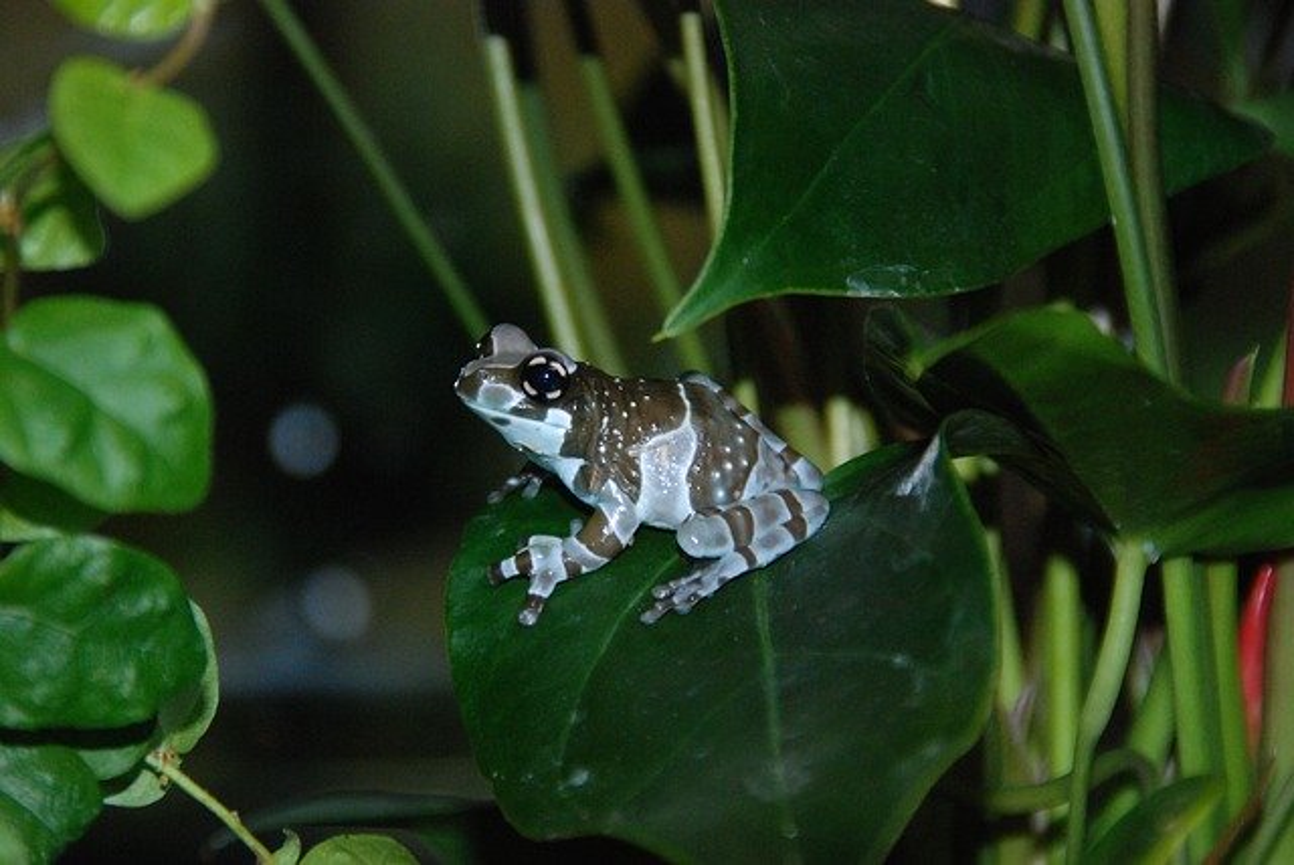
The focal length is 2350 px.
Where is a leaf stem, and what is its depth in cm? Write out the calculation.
Location: (637, 201)
Opposite edges: (585, 55), (702, 370)
Size in pixels = √((702 − 585)² + (370 − 55)²) = 336 px
Physical size ≈ 6.2 cm
Depth = focal length × physical size / size in pixels = 2350 × 6.2 / 336 = 43.4 cm
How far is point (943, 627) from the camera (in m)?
0.310
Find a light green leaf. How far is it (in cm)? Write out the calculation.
Location: (174, 726)
Opposite edges: (132, 807), (209, 625)
Size in pixels = √((209 − 132)² + (807 − 625)²) = 198 px
Physical size ≈ 2.9 cm
Depth = focal length × physical size / size in pixels = 2350 × 2.9 / 198 = 34.4 cm
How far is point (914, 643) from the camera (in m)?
0.313
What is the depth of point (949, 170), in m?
0.337
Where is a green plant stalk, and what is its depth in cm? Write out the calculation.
Location: (528, 197)
Opposite edges: (488, 35), (573, 354)
Size in pixels = √((573 − 488)² + (354 − 35)²) = 330 px
Physical size ≈ 6.1 cm
Depth = focal length × physical size / size in pixels = 2350 × 6.1 / 330 = 43.4 cm
